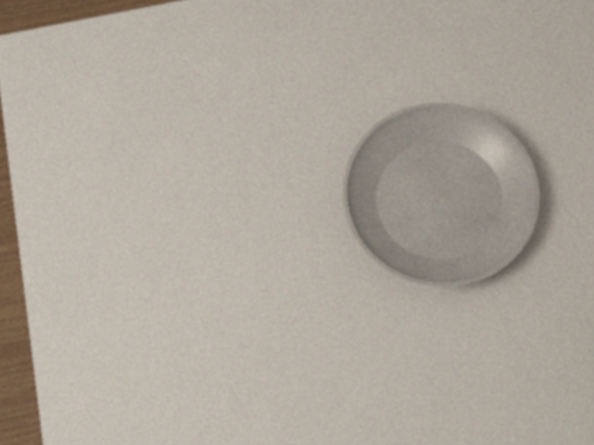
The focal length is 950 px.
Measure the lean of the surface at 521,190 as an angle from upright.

56°

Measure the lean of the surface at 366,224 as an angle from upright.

56°

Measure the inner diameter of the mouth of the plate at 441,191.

5.5 inches

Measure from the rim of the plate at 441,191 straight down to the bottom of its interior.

0.6 inches

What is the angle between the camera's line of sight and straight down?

20°

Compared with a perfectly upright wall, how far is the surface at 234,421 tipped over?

90°

